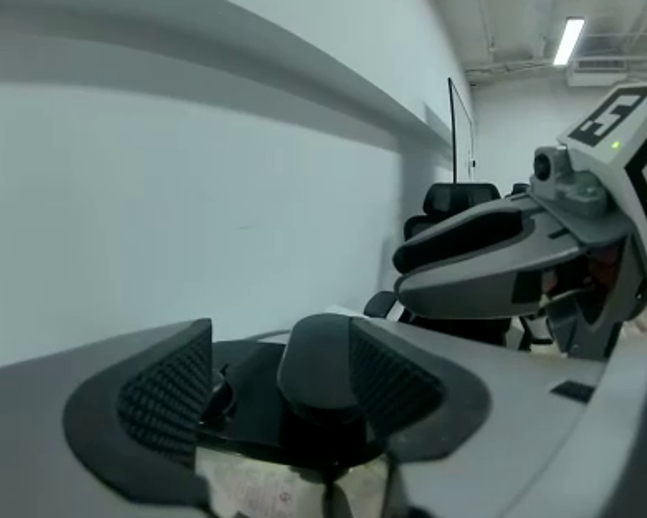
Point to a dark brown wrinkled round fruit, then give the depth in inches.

dark brown wrinkled round fruit not found

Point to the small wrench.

not in the image

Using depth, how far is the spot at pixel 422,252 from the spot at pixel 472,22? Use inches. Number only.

150

